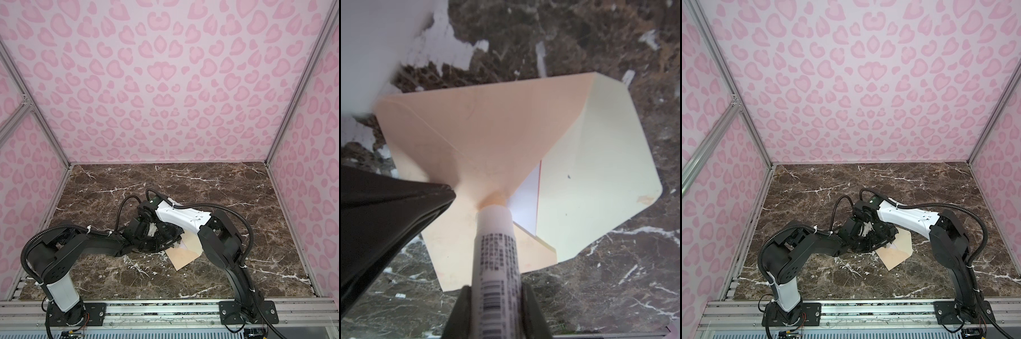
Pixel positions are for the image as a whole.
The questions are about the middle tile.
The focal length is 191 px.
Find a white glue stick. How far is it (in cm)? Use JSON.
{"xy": [495, 259], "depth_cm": 9.2}
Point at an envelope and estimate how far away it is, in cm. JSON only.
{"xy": [483, 132], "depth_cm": 10.5}
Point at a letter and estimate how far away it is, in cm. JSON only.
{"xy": [527, 205], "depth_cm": 13.9}
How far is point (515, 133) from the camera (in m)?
0.11
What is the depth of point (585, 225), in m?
0.17
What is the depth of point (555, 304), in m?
0.24
